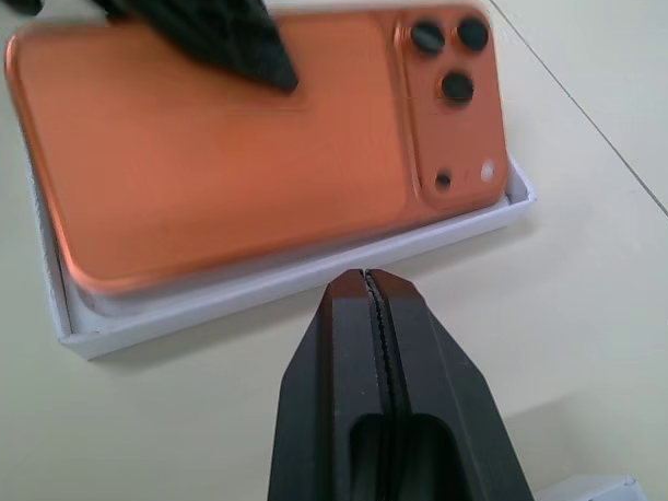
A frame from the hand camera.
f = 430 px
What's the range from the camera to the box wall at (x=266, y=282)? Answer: ~14.6 cm
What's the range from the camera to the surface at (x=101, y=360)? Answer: ~13.9 cm
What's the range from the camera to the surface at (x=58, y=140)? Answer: ~12.0 cm
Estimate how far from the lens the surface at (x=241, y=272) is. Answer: ~14.6 cm
